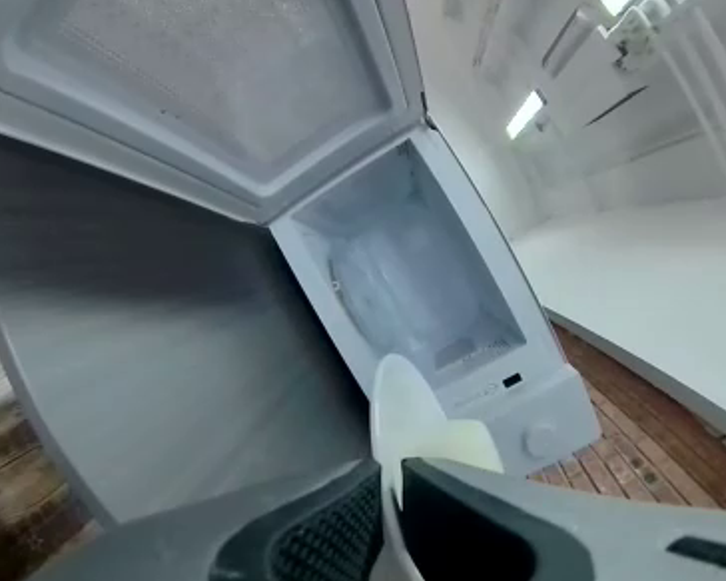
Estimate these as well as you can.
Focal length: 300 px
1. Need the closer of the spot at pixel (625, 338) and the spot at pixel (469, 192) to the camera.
the spot at pixel (469, 192)
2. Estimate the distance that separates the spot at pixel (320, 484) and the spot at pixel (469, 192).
about 12.7 inches
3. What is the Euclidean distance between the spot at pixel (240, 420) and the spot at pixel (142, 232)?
about 6.2 inches
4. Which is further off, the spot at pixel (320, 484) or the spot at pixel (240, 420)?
the spot at pixel (240, 420)
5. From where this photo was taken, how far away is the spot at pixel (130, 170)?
about 7.7 inches
